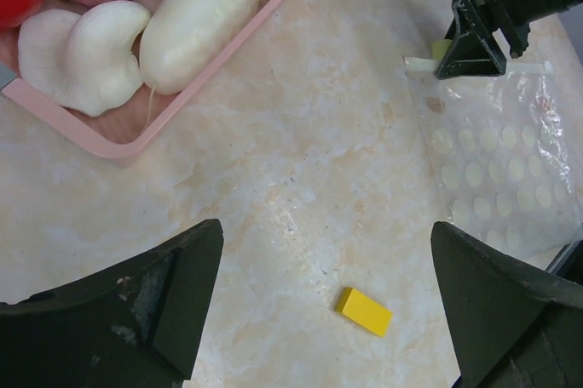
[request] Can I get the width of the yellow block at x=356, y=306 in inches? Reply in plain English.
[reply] About 1 inch across.
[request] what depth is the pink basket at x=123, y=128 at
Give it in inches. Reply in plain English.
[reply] About 11 inches from the camera.
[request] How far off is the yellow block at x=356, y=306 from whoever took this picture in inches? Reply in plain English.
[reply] 13 inches from the camera.
